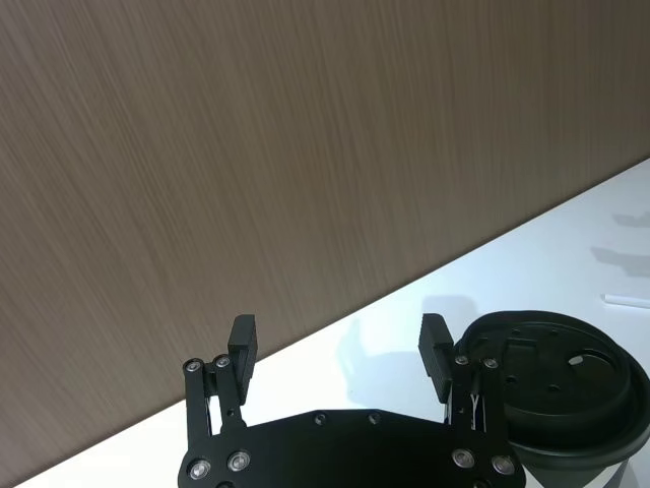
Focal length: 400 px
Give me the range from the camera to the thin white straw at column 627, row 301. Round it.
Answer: Close to 35 centimeters.
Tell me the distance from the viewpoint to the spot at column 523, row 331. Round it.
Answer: I'd estimate 21 centimeters.
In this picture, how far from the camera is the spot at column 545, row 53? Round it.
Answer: The depth is 46 centimeters.
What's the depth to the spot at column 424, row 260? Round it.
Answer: Roughly 47 centimeters from the viewpoint.
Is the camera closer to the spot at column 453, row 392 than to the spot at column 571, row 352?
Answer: Yes
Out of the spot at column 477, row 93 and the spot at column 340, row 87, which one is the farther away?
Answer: The spot at column 477, row 93.
